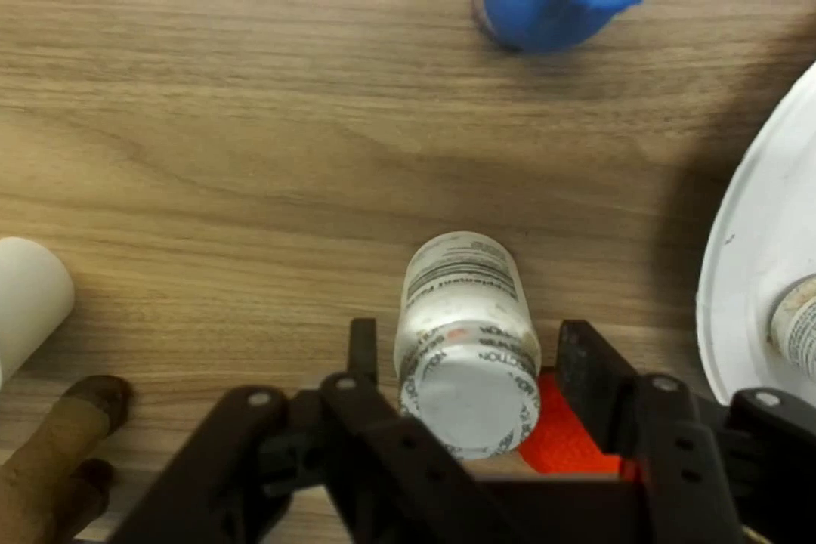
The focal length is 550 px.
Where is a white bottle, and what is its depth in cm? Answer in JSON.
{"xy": [465, 348], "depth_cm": 14.9}
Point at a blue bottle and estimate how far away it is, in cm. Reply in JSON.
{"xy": [533, 25], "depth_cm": 12.2}
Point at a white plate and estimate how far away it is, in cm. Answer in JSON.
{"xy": [780, 229], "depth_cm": 20.1}
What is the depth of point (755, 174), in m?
0.178
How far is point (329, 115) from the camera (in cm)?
20.9
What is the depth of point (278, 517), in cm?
11.6
